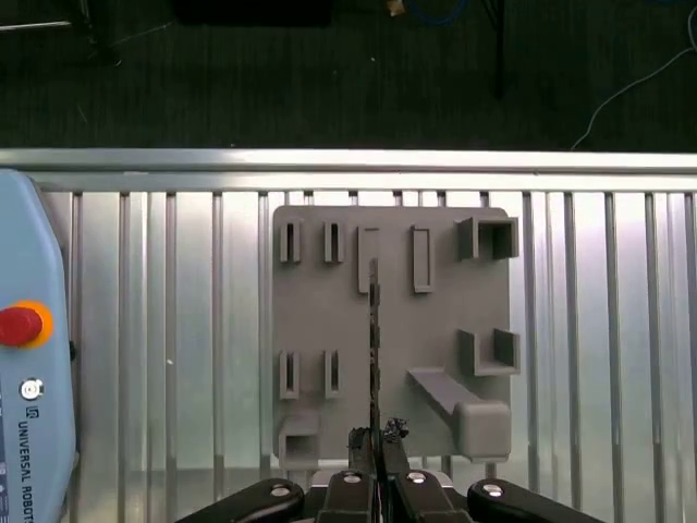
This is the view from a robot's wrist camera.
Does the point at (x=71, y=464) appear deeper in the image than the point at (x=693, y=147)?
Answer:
no
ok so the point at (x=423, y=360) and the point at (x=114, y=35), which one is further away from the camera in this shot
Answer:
That would be the point at (x=114, y=35).
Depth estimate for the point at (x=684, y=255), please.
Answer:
That's 0.400 m.
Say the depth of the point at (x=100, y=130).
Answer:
Its depth is about 1.157 m.
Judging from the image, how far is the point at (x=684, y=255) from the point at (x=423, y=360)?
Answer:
Around 0.268 m, point to point.
